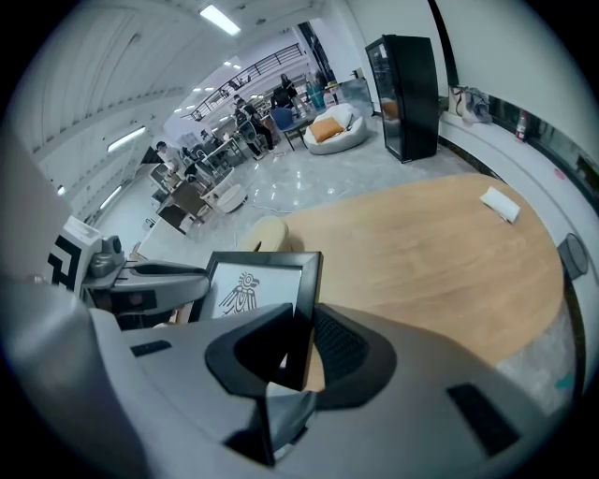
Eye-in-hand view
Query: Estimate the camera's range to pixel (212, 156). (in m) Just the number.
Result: 3.42
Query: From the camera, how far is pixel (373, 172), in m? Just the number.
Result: 1.13
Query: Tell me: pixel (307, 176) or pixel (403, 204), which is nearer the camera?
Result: pixel (403, 204)
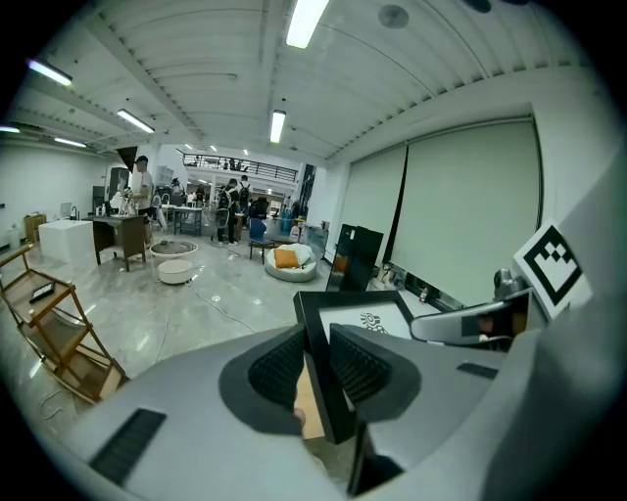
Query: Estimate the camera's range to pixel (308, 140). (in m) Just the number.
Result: 2.96
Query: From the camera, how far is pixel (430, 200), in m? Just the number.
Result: 1.49
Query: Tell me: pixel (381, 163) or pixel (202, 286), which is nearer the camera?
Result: pixel (202, 286)
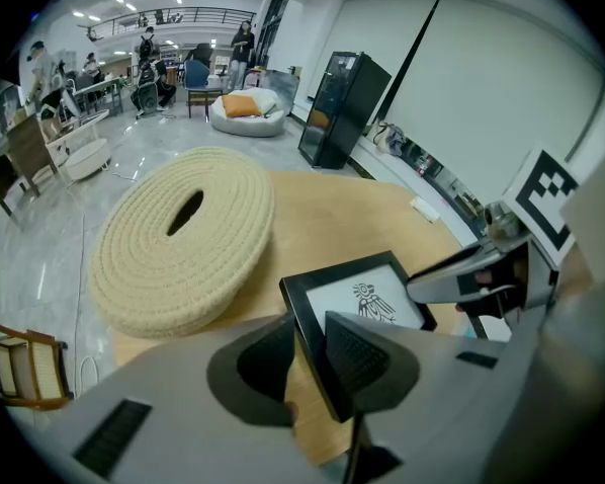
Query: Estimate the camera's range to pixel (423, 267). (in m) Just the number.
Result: 0.30
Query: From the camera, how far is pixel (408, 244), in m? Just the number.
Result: 0.33
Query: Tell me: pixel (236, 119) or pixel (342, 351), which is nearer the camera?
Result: pixel (342, 351)
